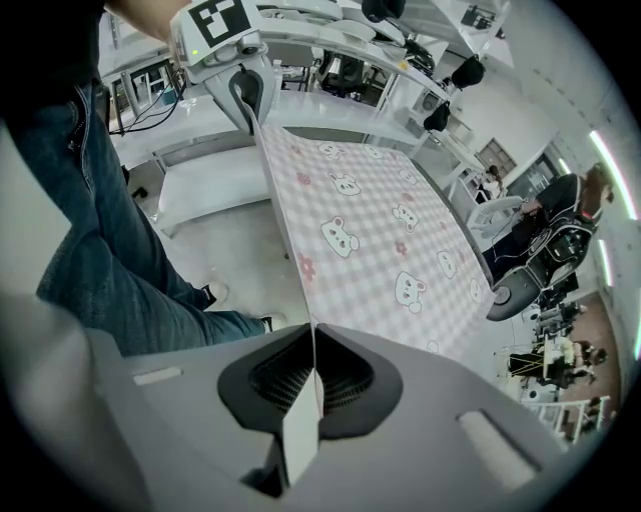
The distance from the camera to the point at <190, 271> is 770 mm.
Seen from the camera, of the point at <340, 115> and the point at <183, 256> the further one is the point at <183, 256>.
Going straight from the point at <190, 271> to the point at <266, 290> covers 512 mm.
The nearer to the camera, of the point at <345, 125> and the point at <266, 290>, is the point at <345, 125>.
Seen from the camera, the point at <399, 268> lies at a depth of 237 mm.
